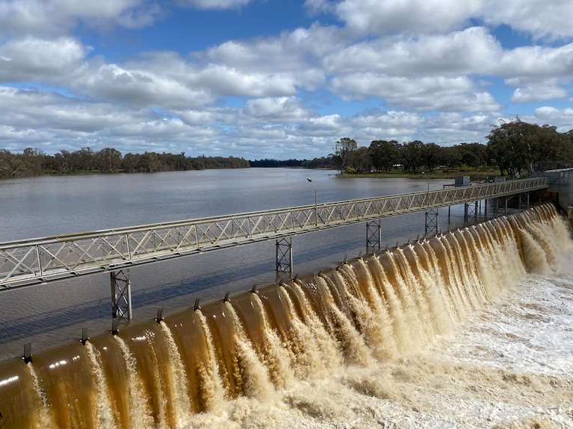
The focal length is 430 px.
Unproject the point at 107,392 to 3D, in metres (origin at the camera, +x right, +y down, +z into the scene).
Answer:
(-4.27, 4.24, 10.42)

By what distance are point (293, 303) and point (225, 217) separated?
4.91 metres

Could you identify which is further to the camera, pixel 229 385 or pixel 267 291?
pixel 267 291

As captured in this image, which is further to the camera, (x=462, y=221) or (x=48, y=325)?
(x=462, y=221)

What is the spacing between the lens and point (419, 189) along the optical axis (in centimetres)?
6708

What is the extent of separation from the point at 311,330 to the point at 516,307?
45.7 feet

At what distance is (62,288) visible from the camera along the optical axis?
19.3 m

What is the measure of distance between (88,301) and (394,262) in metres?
13.2

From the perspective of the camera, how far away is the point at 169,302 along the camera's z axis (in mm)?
16770

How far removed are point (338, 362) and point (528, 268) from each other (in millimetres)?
21616

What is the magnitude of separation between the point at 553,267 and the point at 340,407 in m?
25.7

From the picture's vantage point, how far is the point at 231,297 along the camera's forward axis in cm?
1449

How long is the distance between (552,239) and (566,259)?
7.33ft

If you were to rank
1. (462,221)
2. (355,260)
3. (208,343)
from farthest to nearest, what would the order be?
1. (462,221)
2. (355,260)
3. (208,343)

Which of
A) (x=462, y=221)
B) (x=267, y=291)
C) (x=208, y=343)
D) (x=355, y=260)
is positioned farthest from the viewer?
(x=462, y=221)

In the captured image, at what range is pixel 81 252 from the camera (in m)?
19.5

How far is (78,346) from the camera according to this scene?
1049 centimetres

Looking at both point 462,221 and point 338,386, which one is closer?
point 338,386

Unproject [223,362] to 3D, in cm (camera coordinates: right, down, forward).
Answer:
(-185, 437, 1285)

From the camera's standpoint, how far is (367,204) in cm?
2786

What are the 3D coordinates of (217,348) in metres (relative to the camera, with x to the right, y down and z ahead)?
(-2.04, 3.96, 12.80)

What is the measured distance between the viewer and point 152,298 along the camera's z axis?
1736 centimetres

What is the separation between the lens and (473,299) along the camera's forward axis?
76.2 ft
